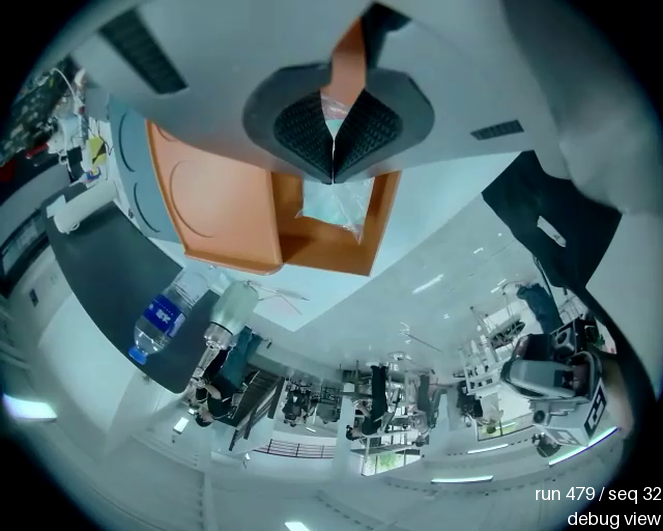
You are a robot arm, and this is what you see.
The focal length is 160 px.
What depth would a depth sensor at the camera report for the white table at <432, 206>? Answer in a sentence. The z-distance from the camera to the white table at <432, 206> is 15.4 centimetres.
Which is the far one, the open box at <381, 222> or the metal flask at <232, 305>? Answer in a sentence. Between the open box at <381, 222> and the metal flask at <232, 305>, the object deeper in the scene is the metal flask.
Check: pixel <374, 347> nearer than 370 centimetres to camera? Yes
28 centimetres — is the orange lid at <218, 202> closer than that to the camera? Yes
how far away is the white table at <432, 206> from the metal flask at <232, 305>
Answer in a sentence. The segment joining the metal flask at <232, 305> and the white table at <432, 206> has a length of 35.5 centimetres.
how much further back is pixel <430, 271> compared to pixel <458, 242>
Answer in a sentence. How much farther pixel <430, 271> is than pixel <458, 242> from the camera: 19.4 centimetres.
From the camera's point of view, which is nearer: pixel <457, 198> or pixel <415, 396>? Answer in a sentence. Out of pixel <457, 198> and pixel <415, 396>, closest to the camera is pixel <457, 198>.
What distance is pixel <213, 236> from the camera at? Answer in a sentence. From the look of it, pixel <213, 236> is 14.2 centimetres from the camera.
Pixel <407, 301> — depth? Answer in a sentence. The camera depth at pixel <407, 301> is 134.4 centimetres.
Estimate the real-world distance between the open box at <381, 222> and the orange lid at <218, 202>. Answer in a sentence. In the real scene, the open box at <381, 222> and the orange lid at <218, 202> are separated by 14.8 centimetres, point to point.
